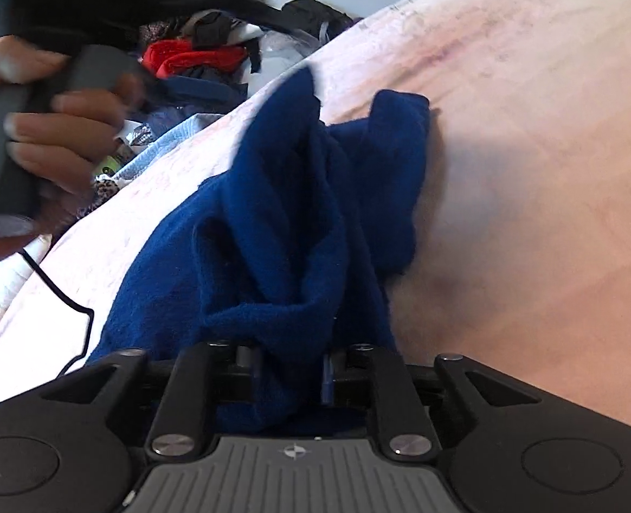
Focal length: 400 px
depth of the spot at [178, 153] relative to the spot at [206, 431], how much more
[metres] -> 0.712 metres
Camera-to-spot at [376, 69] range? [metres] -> 0.425 metres
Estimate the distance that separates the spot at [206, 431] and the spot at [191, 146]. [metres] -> 0.771 metres
